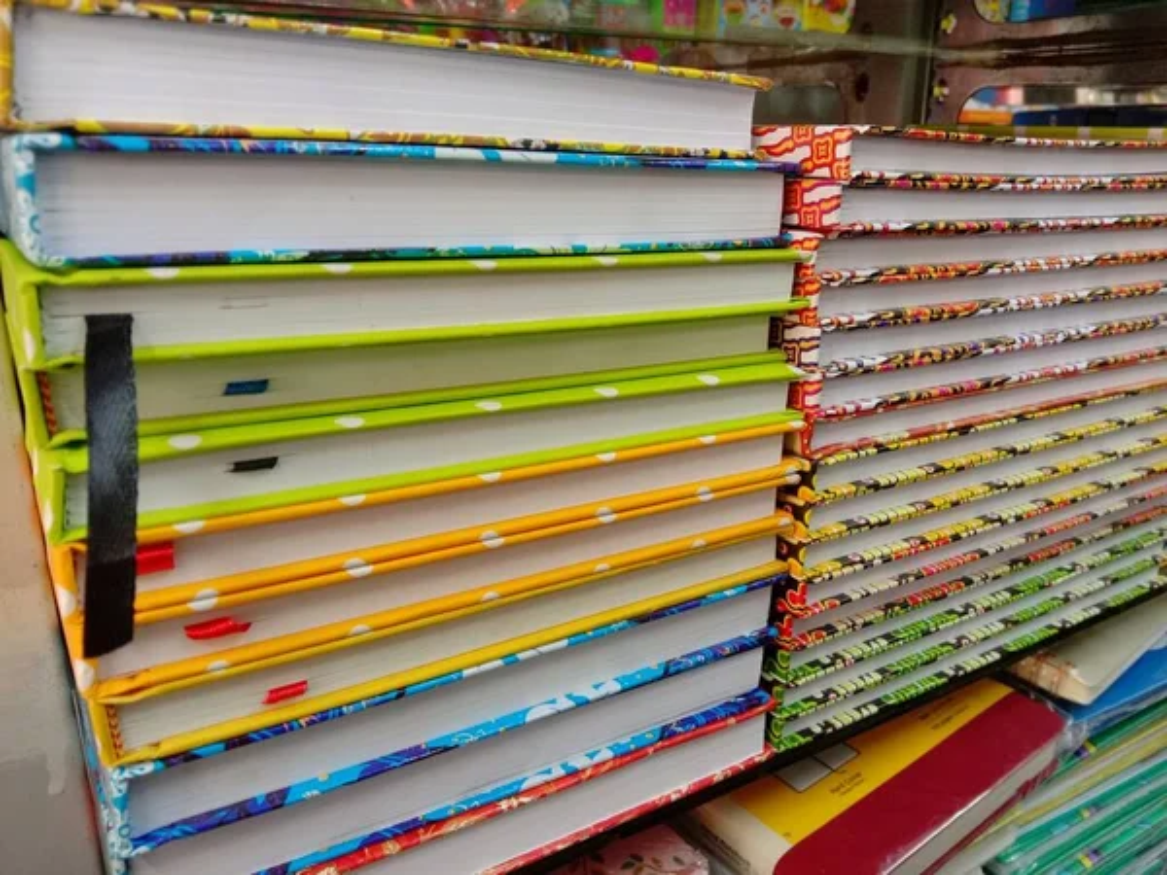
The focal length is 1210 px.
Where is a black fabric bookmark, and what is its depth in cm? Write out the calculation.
Pixel: (111, 483)
Edges: (111, 315), (111, 650)
Size in pixels = 650 − 315 = 335 px
Real size ≈ 6.0 cm
Depth = focal length × real size / size in pixels = 1210 × 6.0 / 335 = 21.7 cm
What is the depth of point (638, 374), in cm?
28.7
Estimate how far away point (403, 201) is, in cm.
24.5
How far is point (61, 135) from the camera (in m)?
0.208
